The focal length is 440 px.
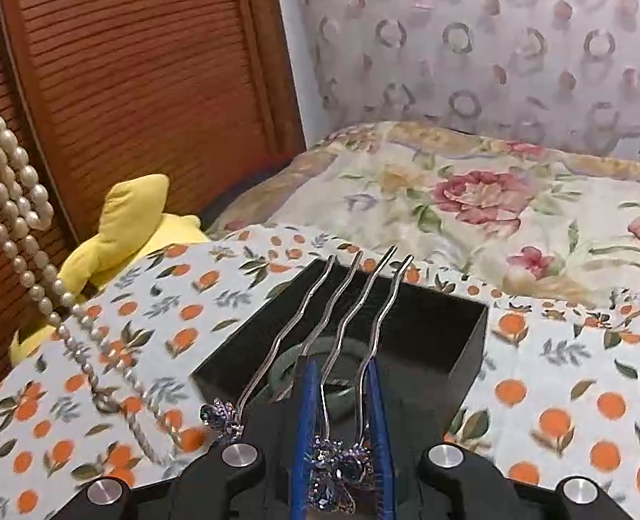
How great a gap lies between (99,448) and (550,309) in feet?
2.122

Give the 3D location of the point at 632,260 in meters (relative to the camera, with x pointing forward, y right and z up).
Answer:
(0.725, 0.631, 0.000)

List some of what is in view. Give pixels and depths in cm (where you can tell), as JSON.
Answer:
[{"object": "black open box", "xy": [441, 330]}, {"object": "silver four-pronged hair comb", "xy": [350, 313]}, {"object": "orange-print cloth", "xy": [628, 423], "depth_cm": 20.8}, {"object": "long white pearl necklace", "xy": [20, 216]}]

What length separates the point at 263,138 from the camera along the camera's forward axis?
133.1 cm

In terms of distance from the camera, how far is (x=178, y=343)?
35.1 cm

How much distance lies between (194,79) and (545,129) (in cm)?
155.6

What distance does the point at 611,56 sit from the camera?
1.419 metres

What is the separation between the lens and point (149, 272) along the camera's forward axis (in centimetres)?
45.3

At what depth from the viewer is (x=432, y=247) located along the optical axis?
0.875 meters

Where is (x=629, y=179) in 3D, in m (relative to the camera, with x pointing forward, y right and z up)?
(0.976, 0.851, 0.225)

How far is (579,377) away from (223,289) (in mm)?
309

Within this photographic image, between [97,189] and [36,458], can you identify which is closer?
[36,458]

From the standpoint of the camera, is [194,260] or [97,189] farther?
[97,189]

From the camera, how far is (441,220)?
0.963 meters

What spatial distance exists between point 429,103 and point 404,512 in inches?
84.82

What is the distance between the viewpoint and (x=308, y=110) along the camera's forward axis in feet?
7.475

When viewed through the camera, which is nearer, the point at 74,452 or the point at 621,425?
the point at 621,425

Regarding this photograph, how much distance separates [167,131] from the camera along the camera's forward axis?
1.000 m
